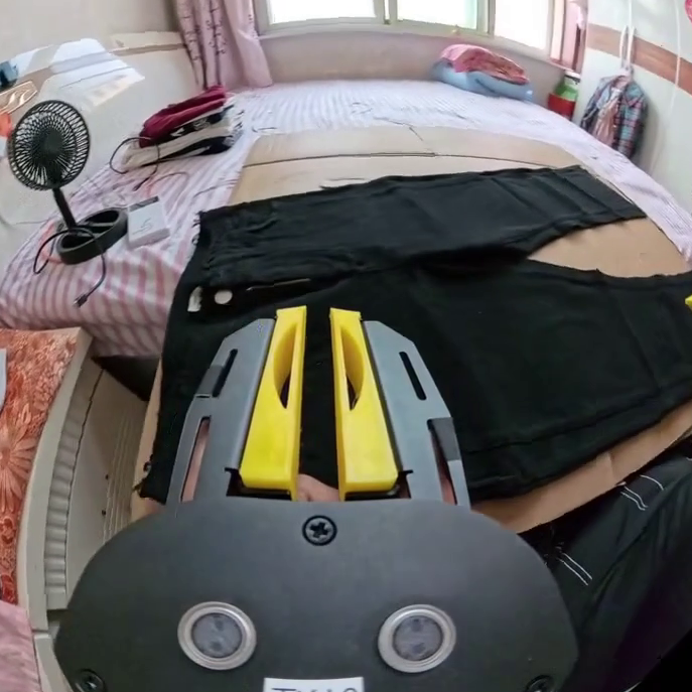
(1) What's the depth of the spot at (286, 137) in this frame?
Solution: 77.4 cm
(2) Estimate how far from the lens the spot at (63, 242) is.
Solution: 43.5 cm
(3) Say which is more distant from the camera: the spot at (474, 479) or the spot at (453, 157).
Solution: the spot at (453, 157)
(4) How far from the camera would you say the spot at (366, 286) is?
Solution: 36.7 cm
